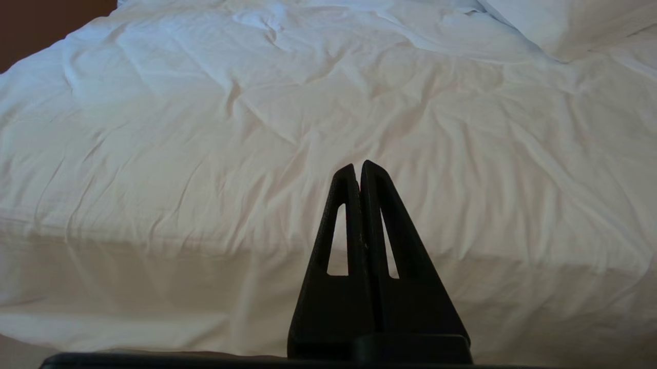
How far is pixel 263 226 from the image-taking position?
370 mm

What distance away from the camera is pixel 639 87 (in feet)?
1.703

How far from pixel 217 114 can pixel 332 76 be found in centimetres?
20.7

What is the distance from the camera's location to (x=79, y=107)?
0.525 m

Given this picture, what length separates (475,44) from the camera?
667mm

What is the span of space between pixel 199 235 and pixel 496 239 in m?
0.322

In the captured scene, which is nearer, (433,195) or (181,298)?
(433,195)

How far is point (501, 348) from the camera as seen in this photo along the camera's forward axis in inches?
16.43

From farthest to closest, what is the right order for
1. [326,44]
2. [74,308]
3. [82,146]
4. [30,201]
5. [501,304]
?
[326,44]
[74,308]
[82,146]
[30,201]
[501,304]

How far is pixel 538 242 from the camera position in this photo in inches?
13.57

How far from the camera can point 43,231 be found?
40.4 centimetres

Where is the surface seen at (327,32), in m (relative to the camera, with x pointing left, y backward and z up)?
(0.006, -0.732, 0.348)

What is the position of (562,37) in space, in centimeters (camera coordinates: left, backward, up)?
(-40.2, -57.0, 26.4)

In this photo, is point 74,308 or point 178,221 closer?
point 178,221

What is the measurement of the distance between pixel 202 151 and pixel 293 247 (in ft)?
0.604

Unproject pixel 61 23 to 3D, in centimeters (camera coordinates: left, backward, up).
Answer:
(128.4, -158.2, 79.7)

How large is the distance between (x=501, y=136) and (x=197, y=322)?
493 millimetres

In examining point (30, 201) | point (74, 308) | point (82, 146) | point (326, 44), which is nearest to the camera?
point (30, 201)

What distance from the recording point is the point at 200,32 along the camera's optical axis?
0.748 meters

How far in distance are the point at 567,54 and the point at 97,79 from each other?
2.730 feet

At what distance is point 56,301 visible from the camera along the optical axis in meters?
0.506

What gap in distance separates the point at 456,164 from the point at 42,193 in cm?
51.4
